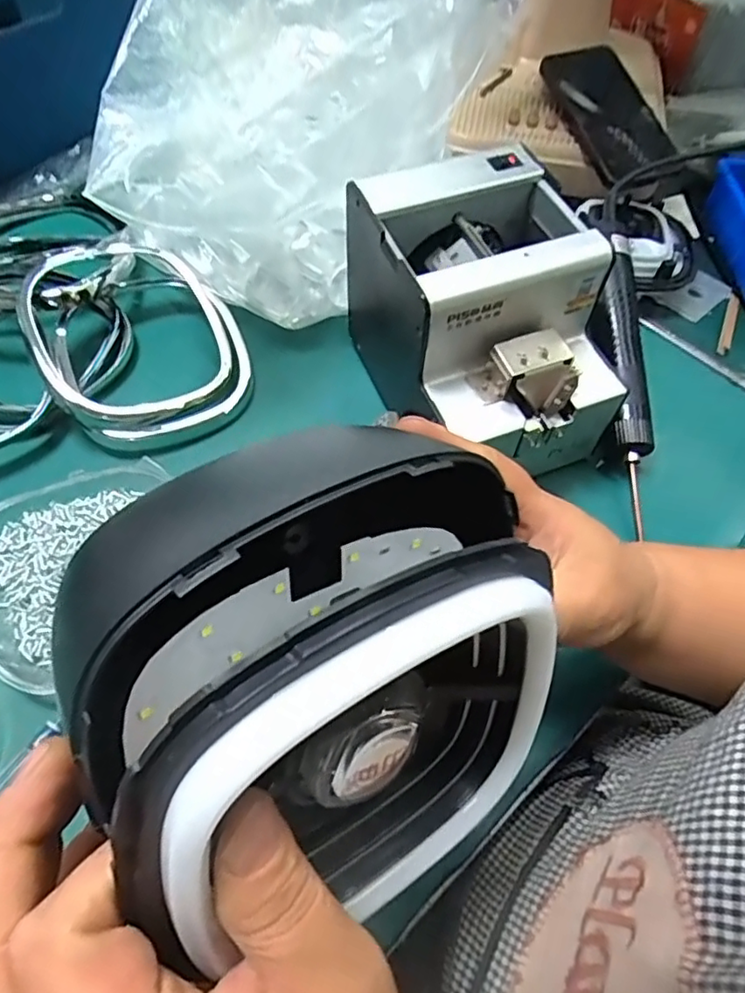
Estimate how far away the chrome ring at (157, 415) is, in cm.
46.8
